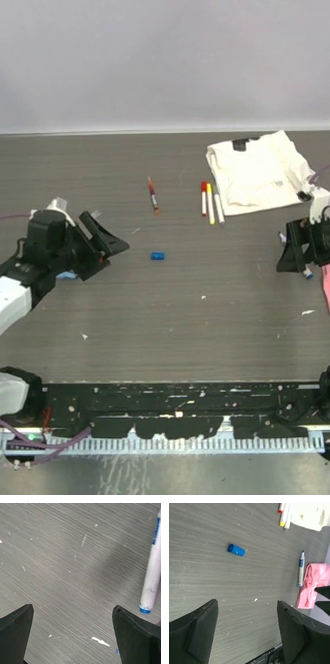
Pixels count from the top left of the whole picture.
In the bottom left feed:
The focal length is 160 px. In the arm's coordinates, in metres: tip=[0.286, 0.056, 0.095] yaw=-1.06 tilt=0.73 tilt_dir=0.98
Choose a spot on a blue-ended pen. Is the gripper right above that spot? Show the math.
Blue-ended pen: pixel (155, 564)
Going straight down, the gripper lands at: (95, 587)
Offset right in the picture ≈ 0.071 m
Offset up in the picture ≈ 0.037 m
Picture right, in the arm's axes = (cos(yaw), sin(yaw)) = (cos(-1.06), sin(-1.06)) = (0.489, -0.872)
Picture up, in the arm's axes = (-sin(yaw), cos(yaw)) = (0.872, 0.489)
Move = offset right × picture right + offset up × picture up = 0.071 × (0.489, -0.872) + 0.037 × (0.872, 0.489) = (0.067, -0.044) m
New position = tip + move = (0.286, 0.056) + (0.067, -0.044) = (0.353, 0.012) m
Length of the move = √(0.067² + (-0.044)²) = 0.080 m
Lined up (within 0.02 m)? 0.080 ≥ 0.02, so no
